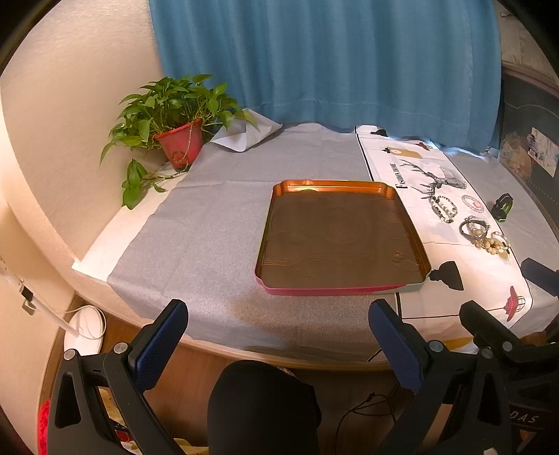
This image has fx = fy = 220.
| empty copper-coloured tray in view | yes |
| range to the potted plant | 493 mm |
